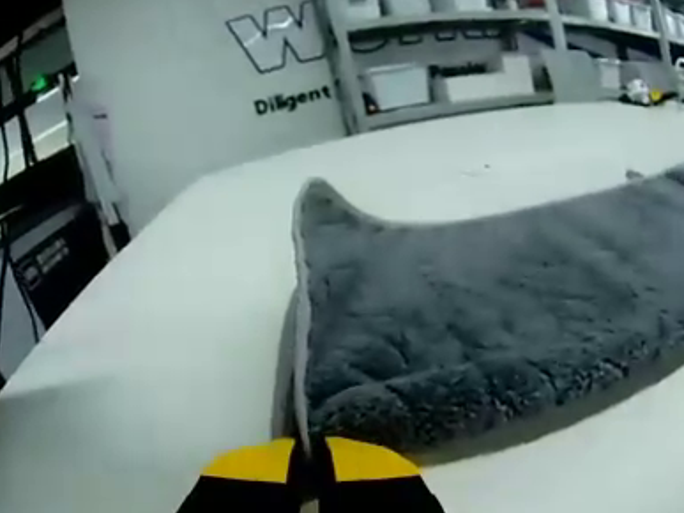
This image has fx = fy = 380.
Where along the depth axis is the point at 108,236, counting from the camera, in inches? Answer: 85.4in.
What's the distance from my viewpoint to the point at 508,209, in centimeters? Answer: 28.5cm.
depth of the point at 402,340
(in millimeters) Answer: 156mm.
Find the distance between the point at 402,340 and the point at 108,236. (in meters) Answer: 2.567m.
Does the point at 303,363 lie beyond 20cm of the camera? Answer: No.
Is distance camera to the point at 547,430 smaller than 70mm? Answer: No.
